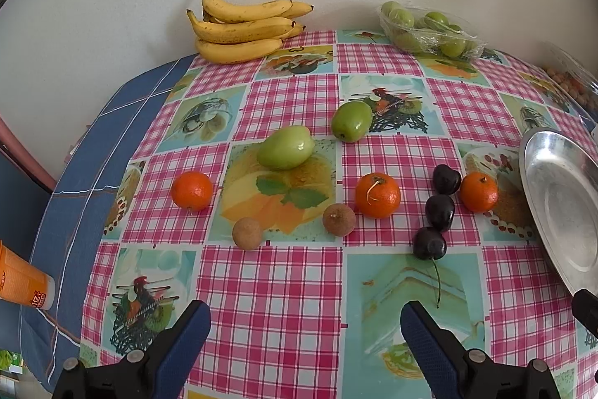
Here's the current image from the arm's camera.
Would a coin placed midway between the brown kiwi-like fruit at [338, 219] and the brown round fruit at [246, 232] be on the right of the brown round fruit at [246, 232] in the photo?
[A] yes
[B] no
[A]
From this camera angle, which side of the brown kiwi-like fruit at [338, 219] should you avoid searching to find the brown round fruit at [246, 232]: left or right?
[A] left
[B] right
[B]
